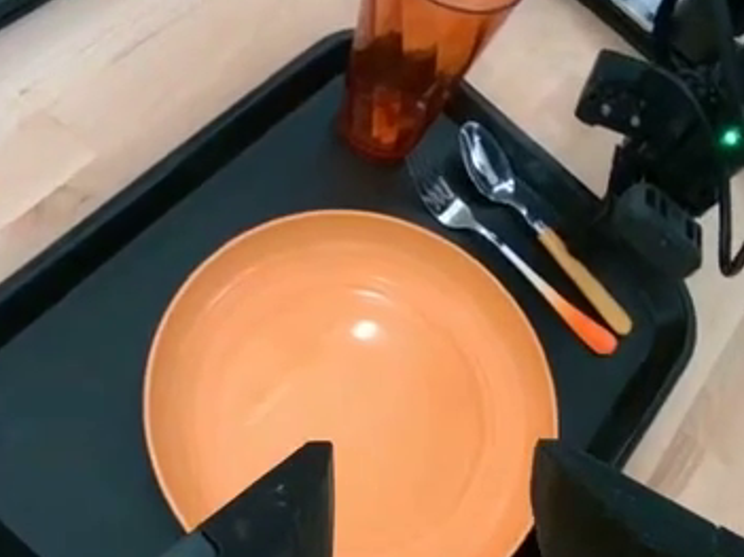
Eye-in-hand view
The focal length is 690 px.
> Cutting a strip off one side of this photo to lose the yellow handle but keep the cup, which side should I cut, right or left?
right
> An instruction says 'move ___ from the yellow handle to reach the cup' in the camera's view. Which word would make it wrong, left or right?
right
